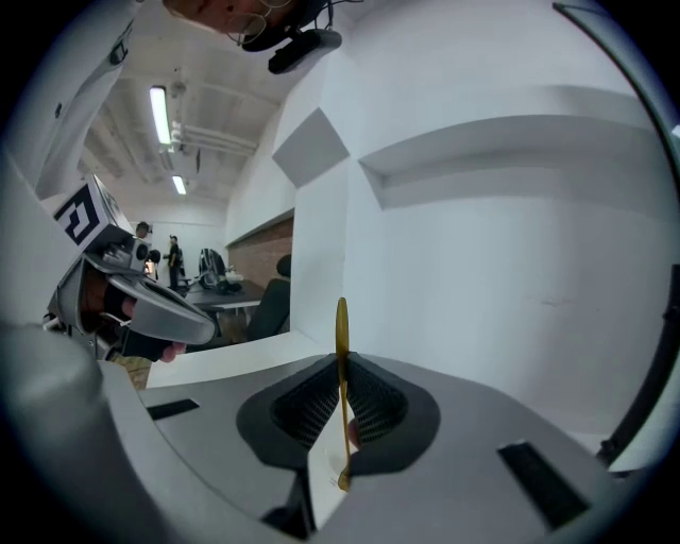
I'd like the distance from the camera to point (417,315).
496 millimetres
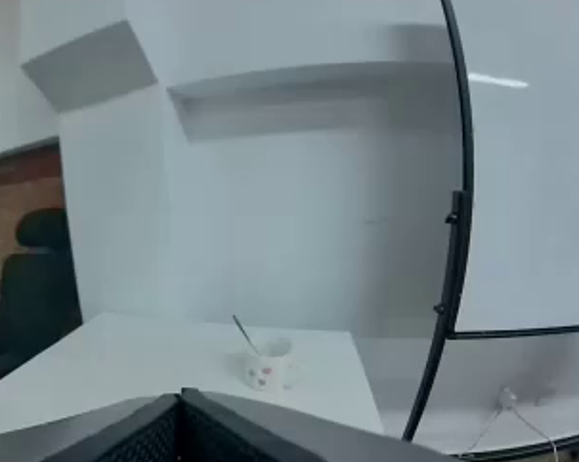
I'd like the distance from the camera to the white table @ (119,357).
558 millimetres
